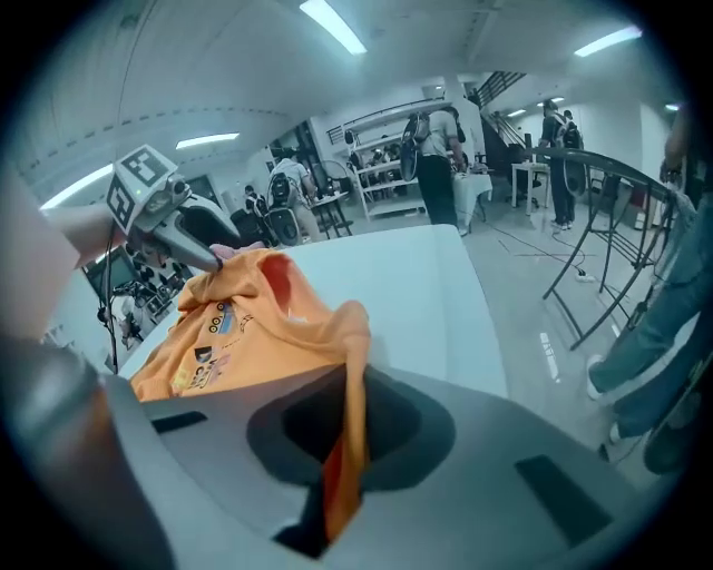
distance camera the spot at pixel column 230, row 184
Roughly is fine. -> 11 feet
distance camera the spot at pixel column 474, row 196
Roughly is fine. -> 5 feet
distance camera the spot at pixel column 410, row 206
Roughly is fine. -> 9 feet
